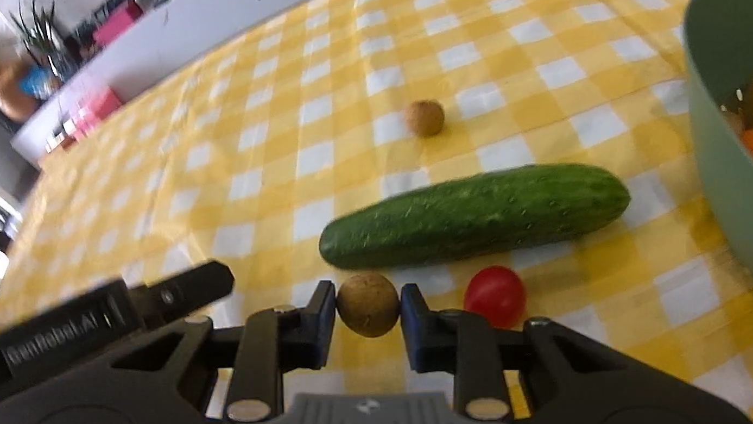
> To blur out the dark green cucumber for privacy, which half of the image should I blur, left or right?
right
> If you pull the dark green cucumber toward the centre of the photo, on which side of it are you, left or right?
left
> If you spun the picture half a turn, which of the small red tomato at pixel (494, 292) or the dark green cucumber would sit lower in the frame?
the dark green cucumber
